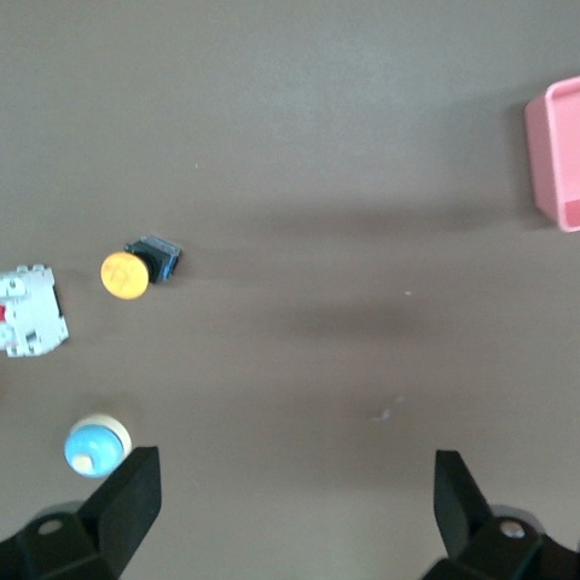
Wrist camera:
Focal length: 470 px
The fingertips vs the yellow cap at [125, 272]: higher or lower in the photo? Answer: In the photo, the fingertips appear lower than the yellow cap at [125, 272].
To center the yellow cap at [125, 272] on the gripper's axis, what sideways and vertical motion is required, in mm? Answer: You'd move 156mm left and 50mm up.
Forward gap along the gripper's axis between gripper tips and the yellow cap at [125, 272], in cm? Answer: That'd be 22.4cm.
